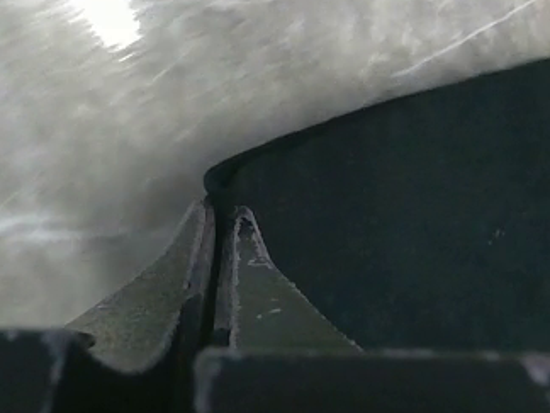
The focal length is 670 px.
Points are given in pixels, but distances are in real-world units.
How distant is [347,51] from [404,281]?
0.08m

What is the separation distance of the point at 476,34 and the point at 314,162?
0.257ft

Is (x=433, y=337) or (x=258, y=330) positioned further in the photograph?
(x=433, y=337)

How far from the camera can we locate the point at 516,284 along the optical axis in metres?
0.26

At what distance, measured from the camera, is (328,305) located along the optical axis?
0.23 m

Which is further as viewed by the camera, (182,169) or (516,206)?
(516,206)

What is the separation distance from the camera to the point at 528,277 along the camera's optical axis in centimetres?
26.5

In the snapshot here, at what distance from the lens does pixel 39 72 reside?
0.18m

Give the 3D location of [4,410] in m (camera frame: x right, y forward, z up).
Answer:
(-0.013, 0.032, -0.010)

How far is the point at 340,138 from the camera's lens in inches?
8.69

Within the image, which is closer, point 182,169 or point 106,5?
point 106,5

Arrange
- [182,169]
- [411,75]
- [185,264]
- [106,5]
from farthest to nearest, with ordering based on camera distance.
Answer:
[411,75] → [182,169] → [106,5] → [185,264]

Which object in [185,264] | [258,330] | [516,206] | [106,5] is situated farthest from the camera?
[516,206]

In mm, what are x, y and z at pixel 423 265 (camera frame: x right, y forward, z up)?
(53, 244, -21)

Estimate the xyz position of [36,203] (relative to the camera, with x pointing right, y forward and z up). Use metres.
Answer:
(-0.070, 0.194, 0.001)

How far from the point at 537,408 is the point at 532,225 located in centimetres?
24.1

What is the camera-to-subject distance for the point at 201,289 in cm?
9.7

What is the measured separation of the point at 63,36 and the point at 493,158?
0.15m

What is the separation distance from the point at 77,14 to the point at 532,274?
0.19 m

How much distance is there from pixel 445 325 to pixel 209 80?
12.8cm

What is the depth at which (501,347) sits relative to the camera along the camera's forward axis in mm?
268

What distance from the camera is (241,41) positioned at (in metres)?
0.20

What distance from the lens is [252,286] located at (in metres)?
0.10
